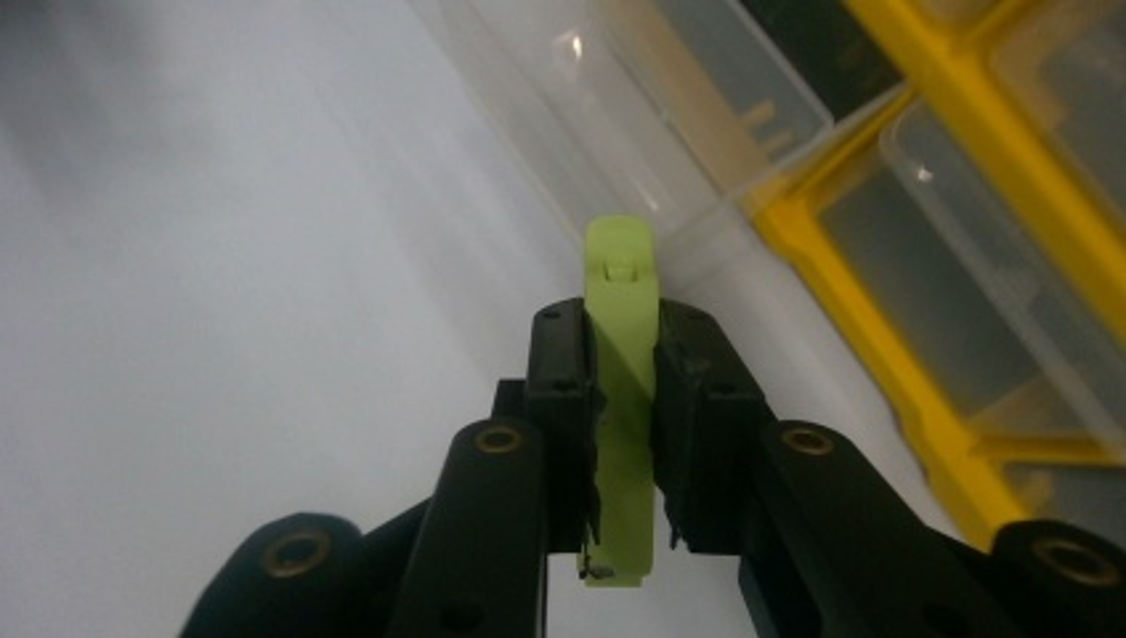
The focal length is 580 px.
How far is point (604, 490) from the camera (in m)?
0.088
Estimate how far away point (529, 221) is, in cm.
25.7
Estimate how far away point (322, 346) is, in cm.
24.1
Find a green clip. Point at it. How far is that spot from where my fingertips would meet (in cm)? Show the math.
Where the fingertips would meet: at (607, 352), depth ≈ 11.2 cm
Green clip: at (622, 296), depth ≈ 8.5 cm
Forward = object depth - fingertip depth = 8.5 - 11.2 = -2.7 cm
Right of the fingertips ≈ 0.0 cm
Down from the fingertips ≈ -1.0 cm
Straight-line distance = sqrt(forward^2 + right^2 + down^2) = sqrt((-2.7)^2 + 0.0^2 + (-1.0)^2) = 2.9 cm
